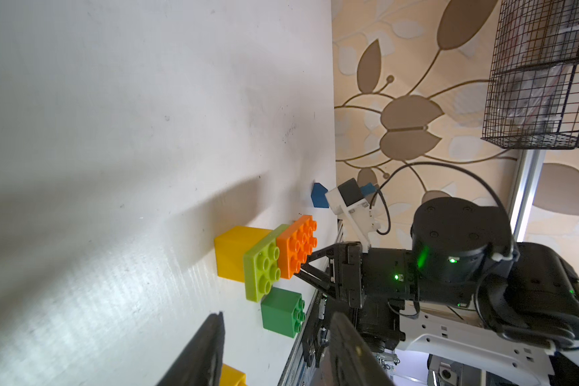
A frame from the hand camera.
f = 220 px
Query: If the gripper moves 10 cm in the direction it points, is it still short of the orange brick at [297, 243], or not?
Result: no
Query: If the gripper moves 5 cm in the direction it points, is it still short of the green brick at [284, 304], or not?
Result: yes
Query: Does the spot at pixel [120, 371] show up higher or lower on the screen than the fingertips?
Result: lower
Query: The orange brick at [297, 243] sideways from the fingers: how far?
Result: 1.5 cm to the right
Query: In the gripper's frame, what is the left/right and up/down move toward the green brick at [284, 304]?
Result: 0.7 cm to the right and 12.2 cm down
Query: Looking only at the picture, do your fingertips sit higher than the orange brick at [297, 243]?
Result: no
